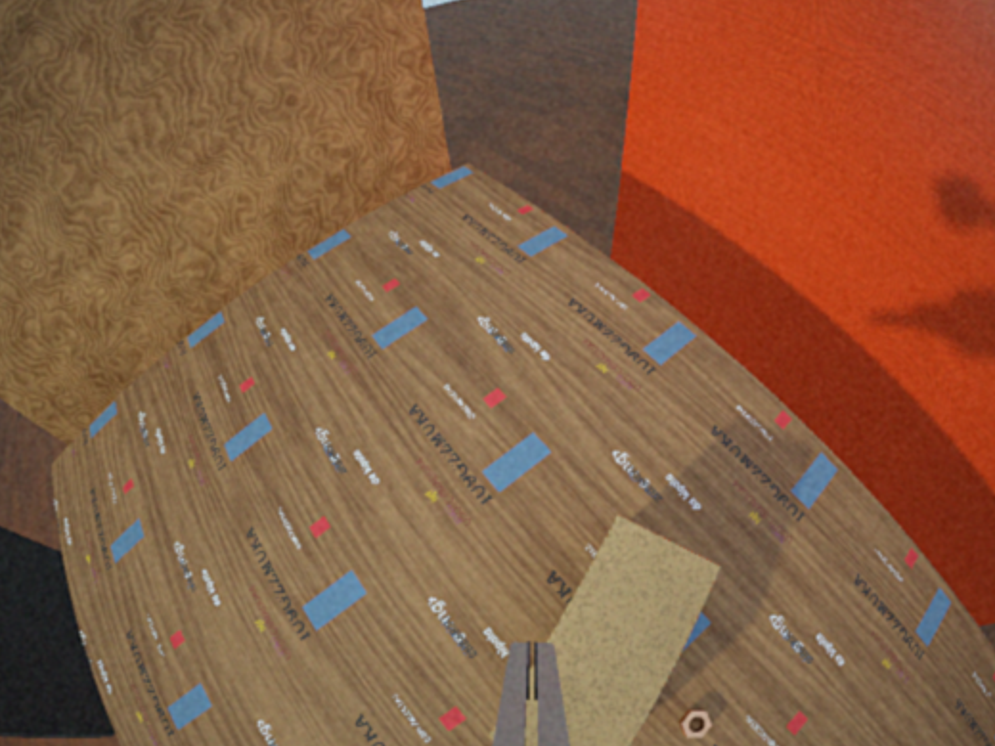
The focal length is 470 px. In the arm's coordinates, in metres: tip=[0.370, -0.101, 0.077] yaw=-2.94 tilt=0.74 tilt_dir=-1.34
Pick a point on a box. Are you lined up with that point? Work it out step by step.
Box: at (620, 643)
Spot straight below the gripper: (539, 646)
Offset right in the image: about 0.038 m
Offset up in the image: about 0.000 m
Image right, in the arm's axes = (cos(yaw), sin(yaw)) = (cos(-2.94), sin(-2.94)) = (-0.980, -0.200)
Image up, in the arm's axes = (-sin(yaw), cos(yaw)) = (0.200, -0.980)
Move = offset right * image right + offset up * image up = 0.038 * (-0.980, -0.200) + 0.000 * (0.200, -0.980) = (-0.037, -0.008) m
Target = tip + move = (0.370, -0.101) + (-0.037, -0.008) = (0.333, -0.109) m
Distance to move = sqrt((-0.037)^2 + (-0.008)^2) = 0.038 m
Lined up (within 0.02 m)? 0.038 >= 0.02, so no
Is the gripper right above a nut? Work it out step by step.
Nut: at (703, 724)
Spot straight below the gripper: (539, 646)
Offset right in the image: about 0.097 m
Offset up in the image: about -0.054 m
Image right, in the arm's axes = (cos(yaw), sin(yaw)) = (cos(-2.94), sin(-2.94)) = (-0.980, -0.200)
Image up, in the arm's axes = (-sin(yaw), cos(yaw)) = (0.200, -0.980)
Move = offset right * image right + offset up * image up = 0.097 * (-0.980, -0.200) + (-0.054) * (0.200, -0.980) = (-0.106, 0.034) m
Target = tip + move = (0.370, -0.101) + (-0.106, 0.034) = (0.264, -0.067) m
Distance to move = sqrt((-0.106)^2 + 0.034^2) = 0.111 m
Lined up (within 0.02 m)? 0.111 >= 0.02, so no
